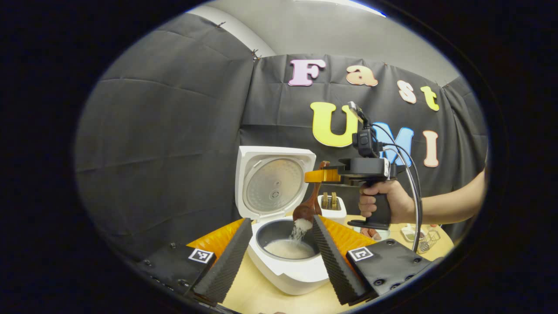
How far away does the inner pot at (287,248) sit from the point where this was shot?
0.385 meters
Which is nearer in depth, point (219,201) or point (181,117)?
point (181,117)
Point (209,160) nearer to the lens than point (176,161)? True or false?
false
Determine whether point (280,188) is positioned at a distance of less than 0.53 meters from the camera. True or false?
true
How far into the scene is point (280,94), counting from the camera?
0.944 meters
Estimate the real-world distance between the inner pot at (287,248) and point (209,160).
0.696 meters
